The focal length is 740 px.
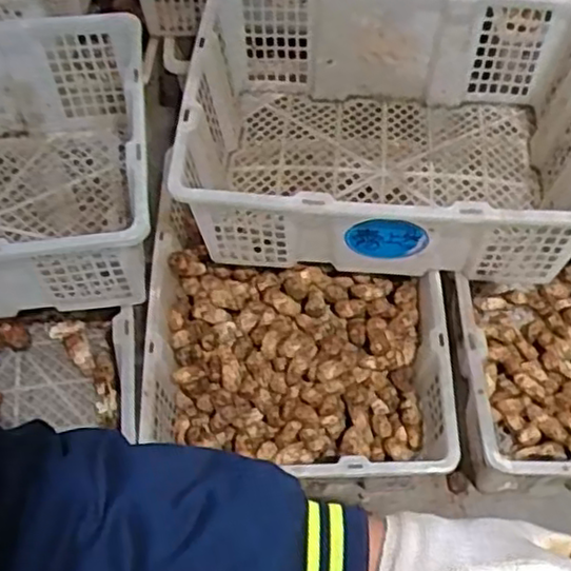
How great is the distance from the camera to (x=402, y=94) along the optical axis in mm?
1097

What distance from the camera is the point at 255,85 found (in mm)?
1117

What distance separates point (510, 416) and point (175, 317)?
0.461m

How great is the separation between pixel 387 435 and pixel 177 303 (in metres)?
0.328

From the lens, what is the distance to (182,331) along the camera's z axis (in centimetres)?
95.0

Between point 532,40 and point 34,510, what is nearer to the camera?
point 34,510

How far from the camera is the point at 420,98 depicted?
1.093m

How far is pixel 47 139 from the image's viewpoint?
1077 mm

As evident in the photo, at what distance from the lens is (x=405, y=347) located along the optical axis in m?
0.951

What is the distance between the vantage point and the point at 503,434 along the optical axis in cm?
99.0

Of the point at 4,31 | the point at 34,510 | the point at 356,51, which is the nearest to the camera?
the point at 34,510

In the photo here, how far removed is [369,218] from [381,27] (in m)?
0.352

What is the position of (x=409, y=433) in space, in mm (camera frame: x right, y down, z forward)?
(158, 189, 937)

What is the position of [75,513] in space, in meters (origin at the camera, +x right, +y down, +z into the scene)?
(-0.104, 0.113, 0.366)

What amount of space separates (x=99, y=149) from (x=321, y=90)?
339mm

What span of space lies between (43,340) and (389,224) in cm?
54.3

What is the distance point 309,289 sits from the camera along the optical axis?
96.7 cm

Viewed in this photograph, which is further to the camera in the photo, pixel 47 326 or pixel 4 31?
pixel 47 326

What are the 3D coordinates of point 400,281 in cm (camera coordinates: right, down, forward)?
(15.3, -0.5, 97.9)

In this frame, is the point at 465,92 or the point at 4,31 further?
the point at 465,92

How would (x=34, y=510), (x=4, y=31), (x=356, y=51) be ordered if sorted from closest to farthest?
(x=34, y=510), (x=4, y=31), (x=356, y=51)

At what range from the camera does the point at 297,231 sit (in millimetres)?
865

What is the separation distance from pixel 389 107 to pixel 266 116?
0.183m
